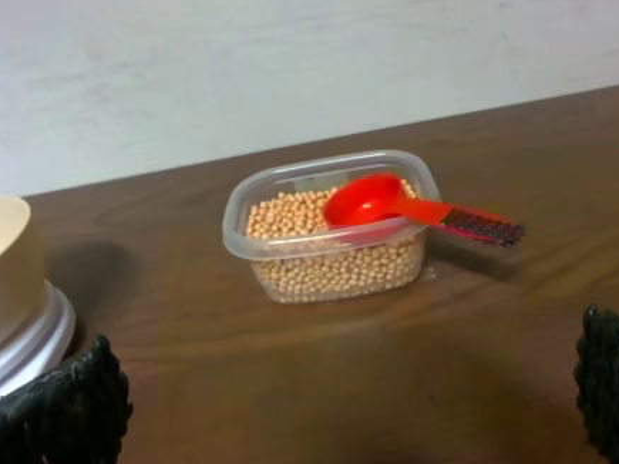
the scoop seen at (370, 201) ahead of fingertips along the tool axis:
24 cm
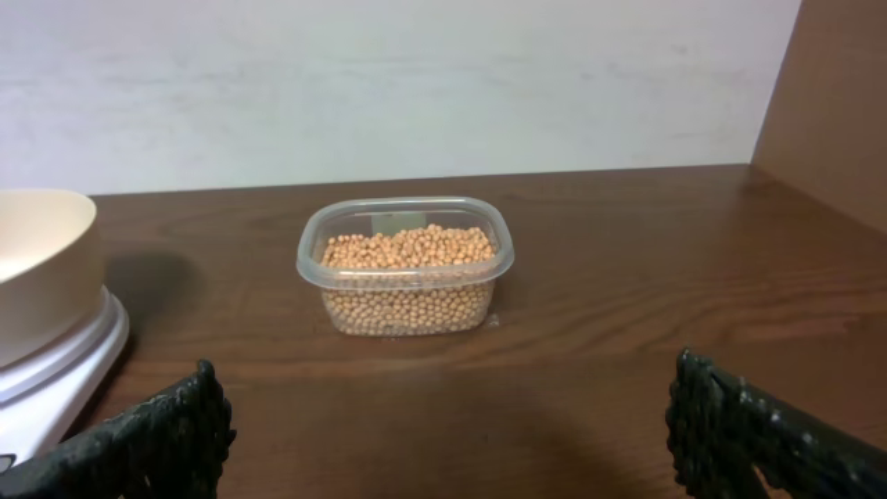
the scale seen at (50, 380) ahead of fingertips along the tool axis:
15 cm
